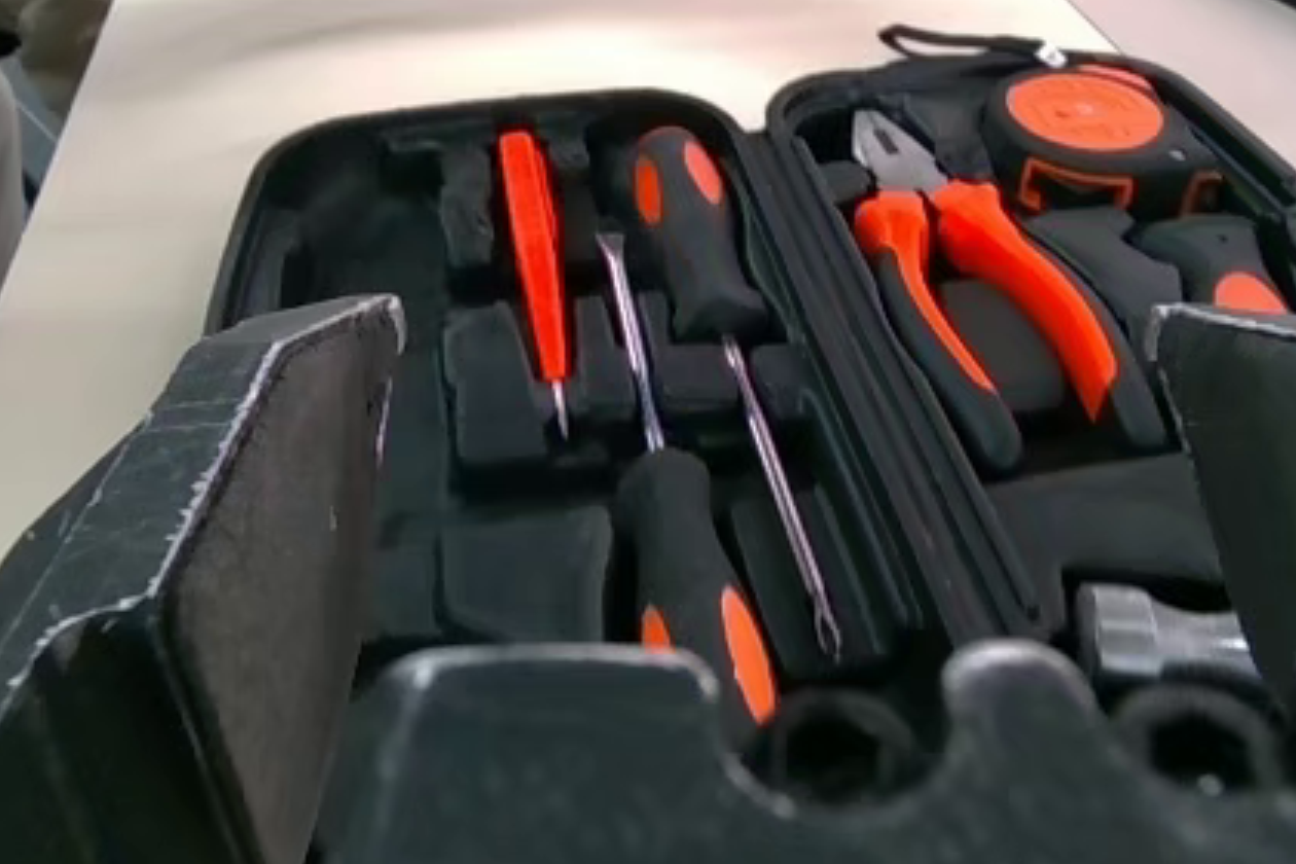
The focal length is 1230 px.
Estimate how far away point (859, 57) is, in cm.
45.4
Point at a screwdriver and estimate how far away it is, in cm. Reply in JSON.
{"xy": [695, 609], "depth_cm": 22.6}
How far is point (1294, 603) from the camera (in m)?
0.08
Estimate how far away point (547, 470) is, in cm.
26.8
